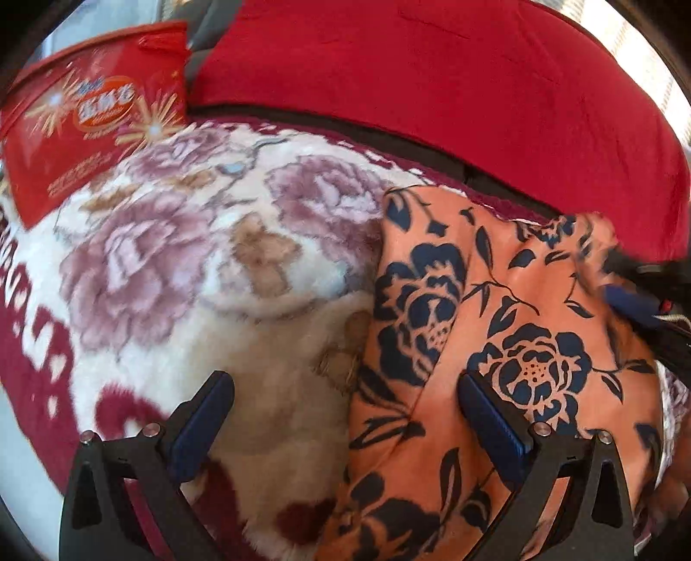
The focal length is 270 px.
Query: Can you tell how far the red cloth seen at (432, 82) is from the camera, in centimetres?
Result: 30
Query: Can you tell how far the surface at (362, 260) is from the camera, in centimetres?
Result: 20
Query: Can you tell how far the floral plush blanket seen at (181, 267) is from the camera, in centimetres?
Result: 15
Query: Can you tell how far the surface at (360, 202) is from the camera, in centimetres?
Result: 24
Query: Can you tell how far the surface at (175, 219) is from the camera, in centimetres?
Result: 18
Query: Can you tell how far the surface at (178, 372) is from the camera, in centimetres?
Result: 12
